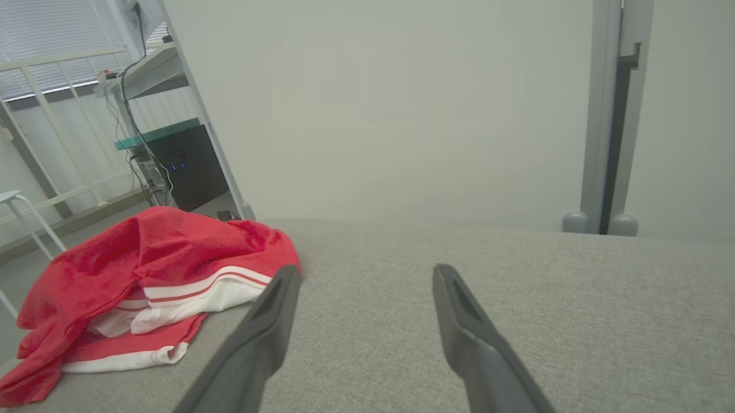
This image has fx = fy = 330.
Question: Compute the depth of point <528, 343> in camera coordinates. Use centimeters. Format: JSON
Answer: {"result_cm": 19.5}

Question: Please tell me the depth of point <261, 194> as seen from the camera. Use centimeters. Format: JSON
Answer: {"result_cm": 105.2}

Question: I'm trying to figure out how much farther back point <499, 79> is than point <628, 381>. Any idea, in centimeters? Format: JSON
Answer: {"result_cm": 41.7}

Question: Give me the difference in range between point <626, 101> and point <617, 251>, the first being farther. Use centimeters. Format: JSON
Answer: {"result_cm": 22.2}

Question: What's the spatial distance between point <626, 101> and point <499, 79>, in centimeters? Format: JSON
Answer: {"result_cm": 18.7}

